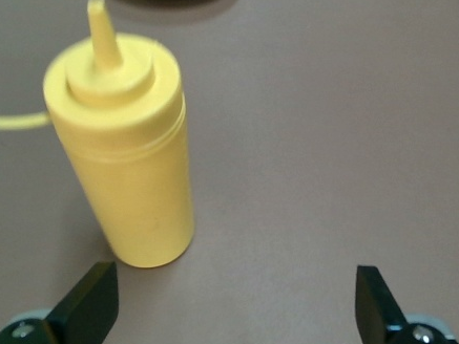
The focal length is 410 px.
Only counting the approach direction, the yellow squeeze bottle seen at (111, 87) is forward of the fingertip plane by 1.3 centimeters.
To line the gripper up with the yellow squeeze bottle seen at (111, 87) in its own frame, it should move 5.3 centimeters to the left and 7.5 centimeters up.
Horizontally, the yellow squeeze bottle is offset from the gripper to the left.
